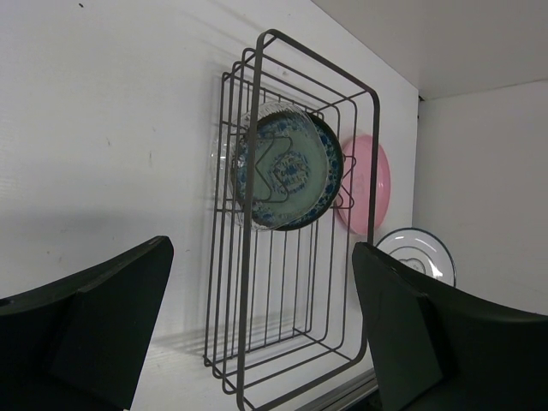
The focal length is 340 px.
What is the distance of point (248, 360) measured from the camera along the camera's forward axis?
1.588 ft

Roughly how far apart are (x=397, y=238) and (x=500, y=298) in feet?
1.158

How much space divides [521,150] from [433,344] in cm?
93.6

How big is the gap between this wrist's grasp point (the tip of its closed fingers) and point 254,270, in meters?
0.344

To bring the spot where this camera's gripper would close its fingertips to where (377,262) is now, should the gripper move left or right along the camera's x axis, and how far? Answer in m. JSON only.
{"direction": "right", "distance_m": 0.041}

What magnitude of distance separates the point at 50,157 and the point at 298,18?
0.430 metres

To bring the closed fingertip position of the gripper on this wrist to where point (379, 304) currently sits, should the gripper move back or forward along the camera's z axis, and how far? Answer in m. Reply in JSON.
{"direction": "back", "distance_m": 0.039}

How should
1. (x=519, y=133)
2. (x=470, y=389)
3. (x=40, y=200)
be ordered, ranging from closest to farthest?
(x=470, y=389), (x=40, y=200), (x=519, y=133)

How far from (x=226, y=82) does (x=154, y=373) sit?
370 millimetres

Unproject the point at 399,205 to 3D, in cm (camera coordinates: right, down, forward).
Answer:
(31.2, -0.7, 83.5)

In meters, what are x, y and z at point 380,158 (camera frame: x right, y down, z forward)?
(0.225, -0.105, 0.710)

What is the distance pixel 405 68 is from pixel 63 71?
0.715 meters

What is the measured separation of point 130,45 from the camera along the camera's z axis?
0.354 meters

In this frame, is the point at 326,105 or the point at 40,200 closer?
the point at 40,200

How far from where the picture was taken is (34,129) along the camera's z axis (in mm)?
296

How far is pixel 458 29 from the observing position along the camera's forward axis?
61.5 cm

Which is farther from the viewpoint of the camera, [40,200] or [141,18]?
[141,18]

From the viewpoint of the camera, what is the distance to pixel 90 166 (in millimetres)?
329

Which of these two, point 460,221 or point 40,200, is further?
point 460,221

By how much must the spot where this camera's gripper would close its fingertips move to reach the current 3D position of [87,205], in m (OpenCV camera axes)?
(-0.177, -0.020, 0.179)

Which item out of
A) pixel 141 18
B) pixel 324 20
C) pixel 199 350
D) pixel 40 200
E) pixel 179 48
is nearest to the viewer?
pixel 40 200

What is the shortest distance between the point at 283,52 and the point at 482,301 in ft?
1.691

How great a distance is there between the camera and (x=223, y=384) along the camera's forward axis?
423 millimetres

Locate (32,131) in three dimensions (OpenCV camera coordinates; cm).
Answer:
(-21.4, -6.8, 29.4)

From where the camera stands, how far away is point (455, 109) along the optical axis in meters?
0.909

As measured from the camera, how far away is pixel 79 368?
0.268ft

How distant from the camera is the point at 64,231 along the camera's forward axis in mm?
315
